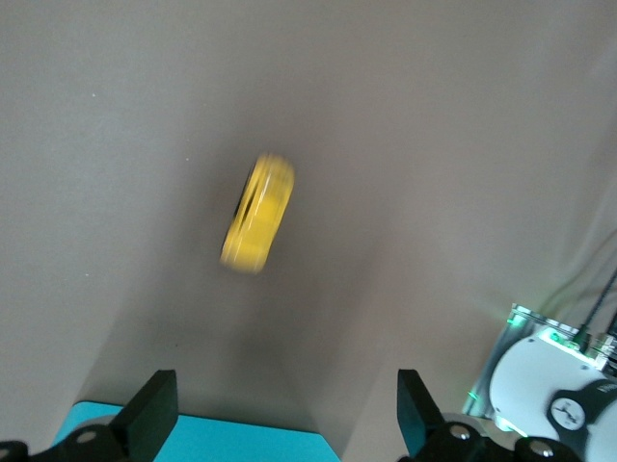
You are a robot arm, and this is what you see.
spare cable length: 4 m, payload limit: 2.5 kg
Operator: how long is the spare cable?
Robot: 4 m
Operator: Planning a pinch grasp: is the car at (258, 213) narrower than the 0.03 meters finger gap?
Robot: no
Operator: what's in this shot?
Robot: A blurry yellow toy car on a plain grey surface, with black gripper fingers and a blue panel at the bottom and some white and black hardware with green lights at the lower right.
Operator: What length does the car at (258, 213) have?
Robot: Measured end to end, the car at (258, 213) is approximately 0.131 meters.
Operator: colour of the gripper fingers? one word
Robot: Black
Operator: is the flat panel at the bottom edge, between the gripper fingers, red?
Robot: No, it's bright blue.
